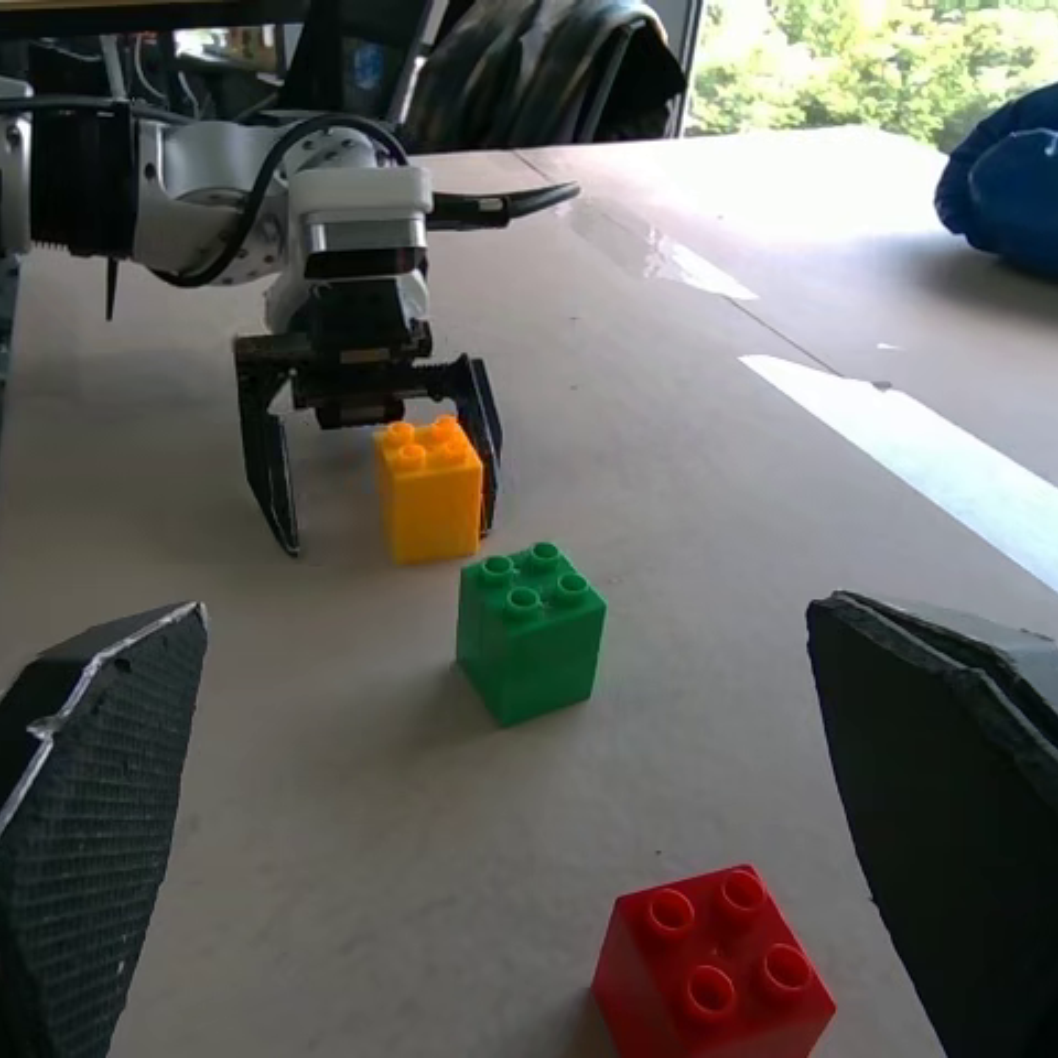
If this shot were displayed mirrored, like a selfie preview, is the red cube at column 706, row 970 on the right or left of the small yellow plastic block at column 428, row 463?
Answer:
left
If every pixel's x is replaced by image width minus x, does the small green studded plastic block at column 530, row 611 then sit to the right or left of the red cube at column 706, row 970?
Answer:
right
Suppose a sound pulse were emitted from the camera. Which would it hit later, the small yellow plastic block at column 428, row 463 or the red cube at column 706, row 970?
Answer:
the small yellow plastic block
